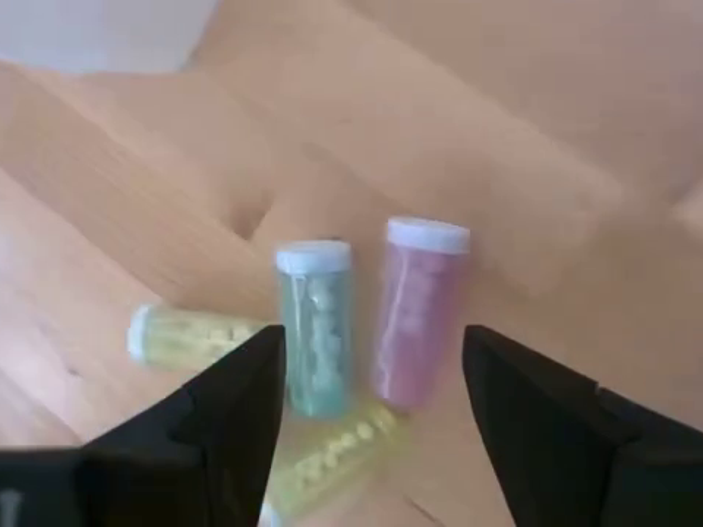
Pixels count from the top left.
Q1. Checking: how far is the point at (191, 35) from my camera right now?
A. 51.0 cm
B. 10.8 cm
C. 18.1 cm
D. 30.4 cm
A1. C

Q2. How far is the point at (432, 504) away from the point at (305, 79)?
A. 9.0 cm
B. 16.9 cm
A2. B

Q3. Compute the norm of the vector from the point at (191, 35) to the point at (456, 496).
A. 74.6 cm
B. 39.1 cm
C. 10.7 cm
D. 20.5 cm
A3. D

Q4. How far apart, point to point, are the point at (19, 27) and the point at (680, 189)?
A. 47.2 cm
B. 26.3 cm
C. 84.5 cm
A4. B

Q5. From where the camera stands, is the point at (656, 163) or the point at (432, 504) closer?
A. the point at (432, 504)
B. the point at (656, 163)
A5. B

